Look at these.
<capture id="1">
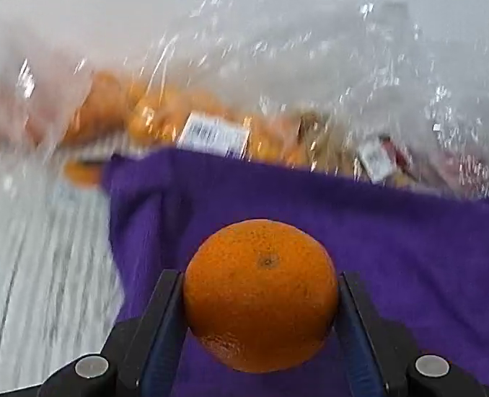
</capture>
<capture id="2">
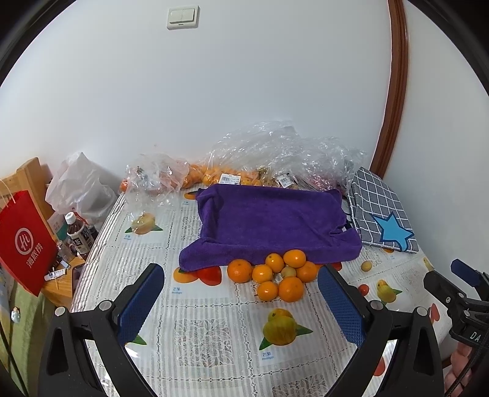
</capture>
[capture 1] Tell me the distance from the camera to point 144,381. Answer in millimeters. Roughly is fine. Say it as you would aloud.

seventy-nine millimetres

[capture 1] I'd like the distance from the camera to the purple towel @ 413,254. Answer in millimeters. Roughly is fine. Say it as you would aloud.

three hundred fifty millimetres

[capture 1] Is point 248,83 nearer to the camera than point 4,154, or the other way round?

point 4,154

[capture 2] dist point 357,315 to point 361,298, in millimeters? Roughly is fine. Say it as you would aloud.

eleven millimetres

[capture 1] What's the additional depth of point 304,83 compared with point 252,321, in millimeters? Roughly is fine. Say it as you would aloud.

three hundred twenty-eight millimetres

